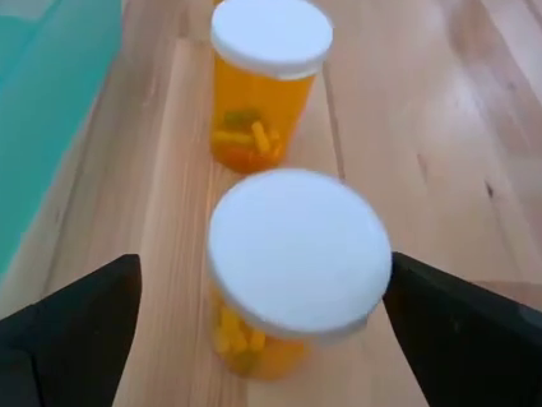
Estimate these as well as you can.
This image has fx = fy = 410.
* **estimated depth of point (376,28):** 28.7cm
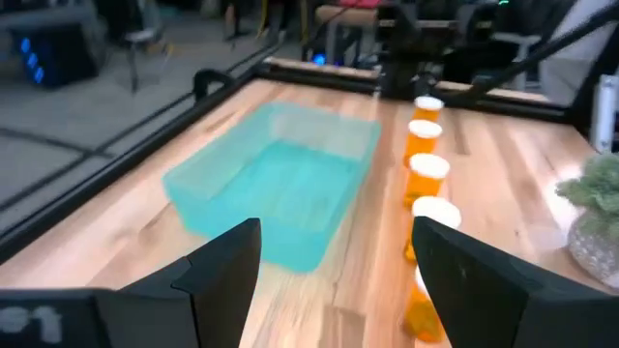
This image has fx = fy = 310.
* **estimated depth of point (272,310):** 29.1cm
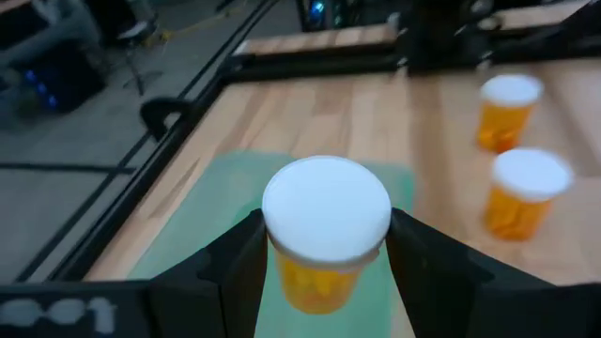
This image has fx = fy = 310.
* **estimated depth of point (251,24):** 338.7cm
